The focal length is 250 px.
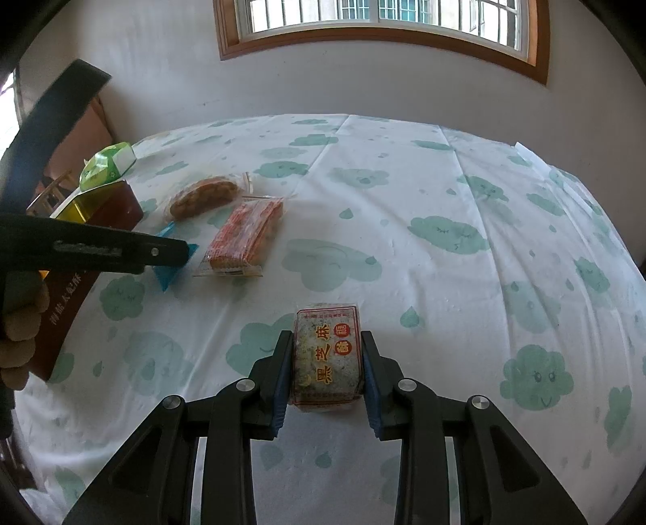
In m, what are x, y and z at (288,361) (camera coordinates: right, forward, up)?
(-0.014, 0.093, -0.035)

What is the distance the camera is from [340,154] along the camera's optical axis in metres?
0.243

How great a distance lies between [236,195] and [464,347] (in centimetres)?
20.4

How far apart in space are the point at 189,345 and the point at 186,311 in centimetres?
2.3

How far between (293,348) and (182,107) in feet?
5.164

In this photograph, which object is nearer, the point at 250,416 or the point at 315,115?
the point at 250,416

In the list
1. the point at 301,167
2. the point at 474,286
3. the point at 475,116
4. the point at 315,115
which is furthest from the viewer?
the point at 475,116

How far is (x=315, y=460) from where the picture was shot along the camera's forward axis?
7.7 cm

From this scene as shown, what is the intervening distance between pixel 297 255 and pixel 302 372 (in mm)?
76

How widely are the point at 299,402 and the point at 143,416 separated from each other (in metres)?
0.084

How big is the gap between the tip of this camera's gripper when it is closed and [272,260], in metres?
0.057

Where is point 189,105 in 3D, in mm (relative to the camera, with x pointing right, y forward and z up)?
(-758, 1007, 948)

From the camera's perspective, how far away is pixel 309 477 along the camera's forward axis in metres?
0.072

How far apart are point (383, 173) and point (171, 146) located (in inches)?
15.28

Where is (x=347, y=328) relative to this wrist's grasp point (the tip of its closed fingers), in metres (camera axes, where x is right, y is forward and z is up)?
(0.009, -0.026, 0.013)

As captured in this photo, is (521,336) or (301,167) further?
(301,167)

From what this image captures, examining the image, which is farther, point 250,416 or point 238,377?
point 238,377

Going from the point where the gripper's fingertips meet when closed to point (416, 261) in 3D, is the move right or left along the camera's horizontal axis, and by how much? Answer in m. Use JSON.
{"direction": "right", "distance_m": 0.054}

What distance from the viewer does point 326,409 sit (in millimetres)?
90

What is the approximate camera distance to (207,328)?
0.118 meters

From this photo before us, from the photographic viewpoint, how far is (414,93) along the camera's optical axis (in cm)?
75.3

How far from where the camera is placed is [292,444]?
0.082 meters

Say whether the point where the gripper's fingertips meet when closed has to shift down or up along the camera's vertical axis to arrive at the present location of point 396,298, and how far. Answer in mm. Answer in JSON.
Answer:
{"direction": "up", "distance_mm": 23}

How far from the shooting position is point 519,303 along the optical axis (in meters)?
0.115

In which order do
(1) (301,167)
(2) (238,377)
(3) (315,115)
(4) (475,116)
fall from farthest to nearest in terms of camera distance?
1. (4) (475,116)
2. (3) (315,115)
3. (1) (301,167)
4. (2) (238,377)

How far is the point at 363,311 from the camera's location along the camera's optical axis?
4.79 inches

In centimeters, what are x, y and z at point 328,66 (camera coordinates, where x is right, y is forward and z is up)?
(2.1, 76.3, 85.3)
